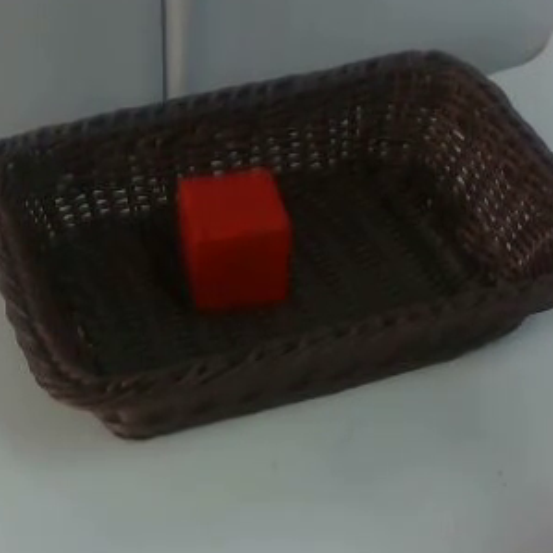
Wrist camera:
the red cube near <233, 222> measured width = 5.3 cm.
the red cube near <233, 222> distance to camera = 56.5 cm.
